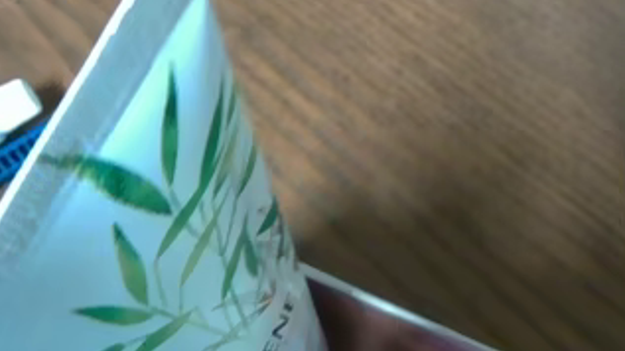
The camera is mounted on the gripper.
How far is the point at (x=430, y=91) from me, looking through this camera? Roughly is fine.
Depth: 29 centimeters.
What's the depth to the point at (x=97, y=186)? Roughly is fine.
Maybe 6 centimeters.
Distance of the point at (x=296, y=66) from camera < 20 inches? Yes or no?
yes
